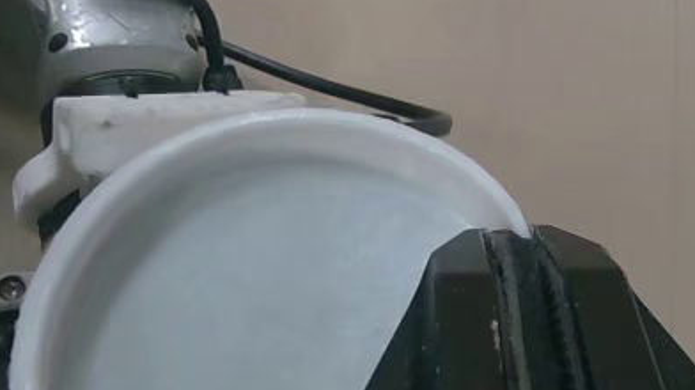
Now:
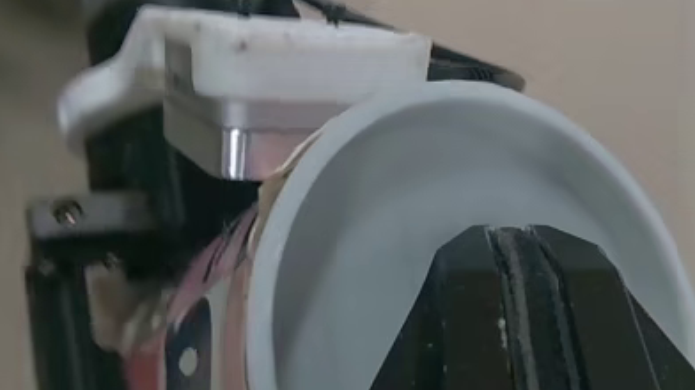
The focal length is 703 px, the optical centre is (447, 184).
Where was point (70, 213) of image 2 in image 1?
[12, 288]
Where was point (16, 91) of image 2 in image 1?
out of view
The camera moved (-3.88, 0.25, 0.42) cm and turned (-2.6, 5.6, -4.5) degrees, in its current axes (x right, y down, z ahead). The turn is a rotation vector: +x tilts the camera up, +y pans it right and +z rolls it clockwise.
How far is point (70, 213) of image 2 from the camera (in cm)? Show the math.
In image 1: (12, 288)
Lens distortion: small
With the camera's turn undone = (12, 288) rotated by (2.6, -5.6, 4.5) degrees = (-93, 222)
Disparity in x = -93 - 70 = -163 px
Pixels from centre = -93 - 447 = -540 px
Depth = (focal length * move right - pixels from centre * move ahead) / disparity = (703 * (-3.88) - (-540) * 0.42) / (-163) = (-2727.64 - (-226.8)) / (-163) = -2500.84 / (-163) = 15.3 cm
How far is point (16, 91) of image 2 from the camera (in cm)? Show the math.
In image 1: out of view, so can't triangulate
Depth by eye ~ 20.4 cm
